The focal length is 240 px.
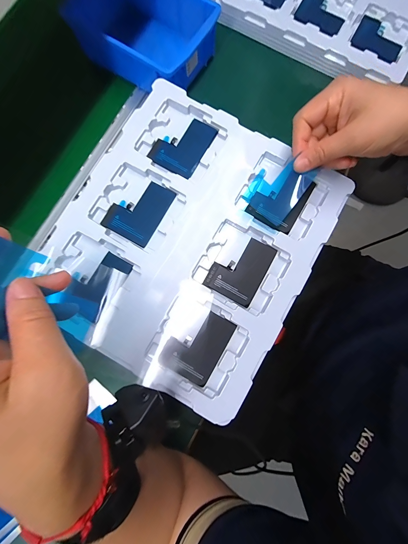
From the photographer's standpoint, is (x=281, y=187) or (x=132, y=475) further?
(x=281, y=187)

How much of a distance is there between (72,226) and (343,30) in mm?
504

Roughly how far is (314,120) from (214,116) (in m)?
0.124

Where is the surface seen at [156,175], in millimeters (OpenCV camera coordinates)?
(-58, -116, 292)

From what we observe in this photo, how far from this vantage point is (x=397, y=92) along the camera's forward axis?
21.5cm

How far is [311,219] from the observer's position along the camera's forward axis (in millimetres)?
286

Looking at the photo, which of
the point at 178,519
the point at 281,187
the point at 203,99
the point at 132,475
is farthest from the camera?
the point at 203,99

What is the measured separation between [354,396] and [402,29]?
1.811ft

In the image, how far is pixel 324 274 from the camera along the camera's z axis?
1.479 feet

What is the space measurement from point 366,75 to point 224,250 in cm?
36.8

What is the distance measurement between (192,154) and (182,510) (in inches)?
14.95

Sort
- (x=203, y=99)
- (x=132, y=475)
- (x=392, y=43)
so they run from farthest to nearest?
1. (x=203, y=99)
2. (x=392, y=43)
3. (x=132, y=475)

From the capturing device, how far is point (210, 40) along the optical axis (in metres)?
0.366

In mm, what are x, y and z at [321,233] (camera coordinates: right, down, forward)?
(137, -45, 284)

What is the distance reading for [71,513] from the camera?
129 mm

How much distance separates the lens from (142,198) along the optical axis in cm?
29.5

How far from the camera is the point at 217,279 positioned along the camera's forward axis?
0.279 m

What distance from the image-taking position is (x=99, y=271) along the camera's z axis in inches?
11.13

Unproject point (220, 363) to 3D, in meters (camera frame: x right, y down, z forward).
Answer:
(0.018, 0.101, 0.268)

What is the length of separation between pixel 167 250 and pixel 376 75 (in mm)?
421

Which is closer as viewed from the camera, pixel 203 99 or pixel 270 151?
pixel 270 151

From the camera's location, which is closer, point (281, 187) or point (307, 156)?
point (307, 156)

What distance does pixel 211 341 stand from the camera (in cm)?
27.4
